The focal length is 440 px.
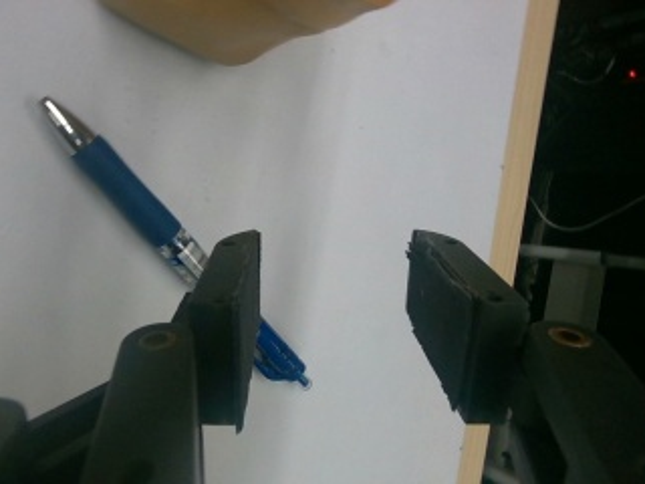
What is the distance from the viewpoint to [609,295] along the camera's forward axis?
135.3 centimetres

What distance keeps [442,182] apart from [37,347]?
0.219 meters

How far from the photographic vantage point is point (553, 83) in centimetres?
165.2

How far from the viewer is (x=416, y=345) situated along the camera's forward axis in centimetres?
25.9

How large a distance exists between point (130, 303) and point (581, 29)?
1572mm

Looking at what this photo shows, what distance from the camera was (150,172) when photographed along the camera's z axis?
0.143 meters

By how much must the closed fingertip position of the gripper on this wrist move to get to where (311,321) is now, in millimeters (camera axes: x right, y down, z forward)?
(-7, 30, 87)

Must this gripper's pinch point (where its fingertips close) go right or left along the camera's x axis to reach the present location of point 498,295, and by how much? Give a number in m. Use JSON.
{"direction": "right", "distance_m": 0.028}

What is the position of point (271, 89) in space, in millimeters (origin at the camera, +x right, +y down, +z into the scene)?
(-21, -61, 173)

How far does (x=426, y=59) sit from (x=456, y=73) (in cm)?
3.2

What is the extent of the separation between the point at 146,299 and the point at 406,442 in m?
0.187

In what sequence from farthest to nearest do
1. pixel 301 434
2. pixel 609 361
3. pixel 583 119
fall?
pixel 583 119 > pixel 301 434 > pixel 609 361

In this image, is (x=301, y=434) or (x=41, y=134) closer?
(x=41, y=134)

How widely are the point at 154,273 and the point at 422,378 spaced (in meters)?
0.181

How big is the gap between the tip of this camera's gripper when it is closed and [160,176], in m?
0.071

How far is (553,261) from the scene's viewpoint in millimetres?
1448

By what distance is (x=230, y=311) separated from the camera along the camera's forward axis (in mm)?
71

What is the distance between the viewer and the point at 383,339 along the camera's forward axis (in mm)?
237

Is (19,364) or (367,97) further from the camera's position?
(367,97)

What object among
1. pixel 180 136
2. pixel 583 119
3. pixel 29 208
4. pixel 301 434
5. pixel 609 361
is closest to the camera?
pixel 609 361

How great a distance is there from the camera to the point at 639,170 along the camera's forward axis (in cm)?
137.0

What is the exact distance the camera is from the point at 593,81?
1607mm

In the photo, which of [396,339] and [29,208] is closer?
[29,208]

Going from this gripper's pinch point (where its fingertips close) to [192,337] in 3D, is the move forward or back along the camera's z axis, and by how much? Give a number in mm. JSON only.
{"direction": "back", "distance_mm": 46}

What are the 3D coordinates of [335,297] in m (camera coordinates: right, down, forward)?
(0.006, 0.026, 0.209)

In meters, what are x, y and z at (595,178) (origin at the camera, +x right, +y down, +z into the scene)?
(0.870, -0.203, 1.448)

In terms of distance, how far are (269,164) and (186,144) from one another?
0.119 feet
